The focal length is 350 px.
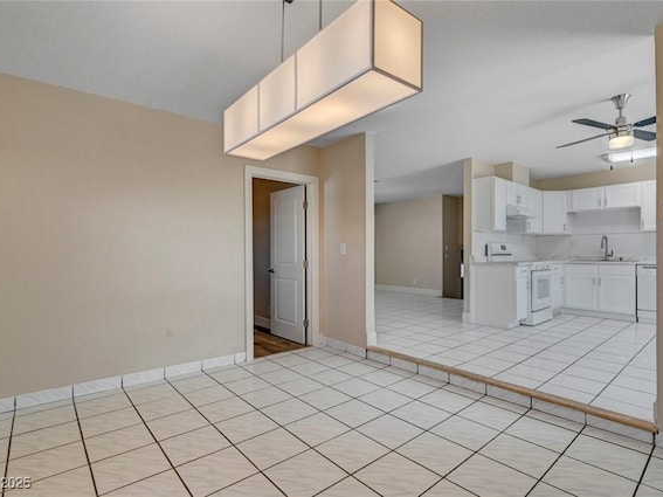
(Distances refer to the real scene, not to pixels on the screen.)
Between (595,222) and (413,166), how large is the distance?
11.5 ft

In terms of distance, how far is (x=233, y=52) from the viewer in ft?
8.01

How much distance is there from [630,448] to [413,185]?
5.72m

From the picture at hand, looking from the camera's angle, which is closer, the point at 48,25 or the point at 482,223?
the point at 48,25

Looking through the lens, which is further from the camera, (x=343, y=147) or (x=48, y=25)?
(x=343, y=147)

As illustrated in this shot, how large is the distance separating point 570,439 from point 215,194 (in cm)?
352

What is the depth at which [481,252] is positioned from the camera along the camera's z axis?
5.34m

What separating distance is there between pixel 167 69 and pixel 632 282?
6368 millimetres

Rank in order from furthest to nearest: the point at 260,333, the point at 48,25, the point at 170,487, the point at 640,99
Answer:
the point at 260,333 > the point at 640,99 > the point at 48,25 > the point at 170,487

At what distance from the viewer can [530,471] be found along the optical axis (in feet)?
6.10

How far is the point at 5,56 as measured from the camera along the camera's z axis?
2.46m

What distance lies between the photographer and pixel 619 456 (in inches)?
77.9

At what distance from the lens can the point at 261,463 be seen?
6.51 ft

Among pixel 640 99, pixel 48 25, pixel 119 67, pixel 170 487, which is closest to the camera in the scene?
pixel 170 487

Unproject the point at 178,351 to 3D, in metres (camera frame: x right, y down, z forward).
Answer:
(-1.47, 0.99, 3.43)

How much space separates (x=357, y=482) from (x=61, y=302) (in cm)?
264

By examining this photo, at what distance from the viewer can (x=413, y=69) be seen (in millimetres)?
1647

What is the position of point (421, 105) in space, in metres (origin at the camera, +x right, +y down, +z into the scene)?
(0.83, -1.32, 3.26)

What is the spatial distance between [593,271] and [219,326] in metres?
5.58

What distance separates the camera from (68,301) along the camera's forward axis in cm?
291

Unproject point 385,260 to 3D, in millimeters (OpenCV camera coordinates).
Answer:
(1471, 318, 9602)

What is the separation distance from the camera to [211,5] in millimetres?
1973
